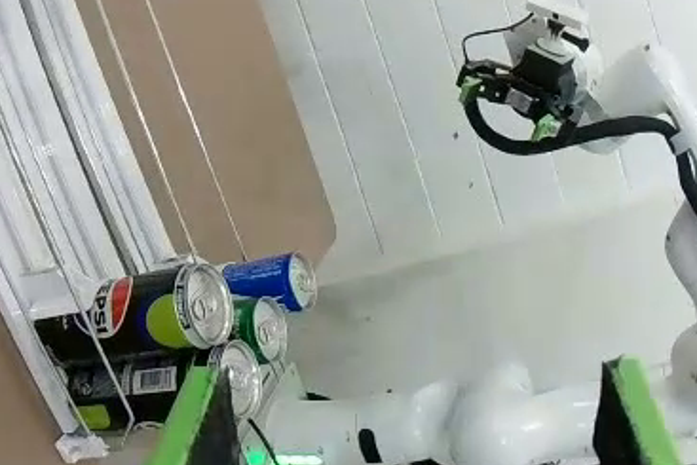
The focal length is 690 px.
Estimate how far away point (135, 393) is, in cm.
43.0
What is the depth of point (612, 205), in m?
1.82
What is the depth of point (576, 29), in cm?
78.2
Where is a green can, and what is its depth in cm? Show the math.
Position in the image: (263, 331)
Endpoints: (261, 298), (261, 361)
Size in pixels = 361 - 298 = 63 px
Real size ≈ 4.7 cm
Depth = focal length × real size / size in pixels = 690 × 4.7 / 63 = 51.5 cm
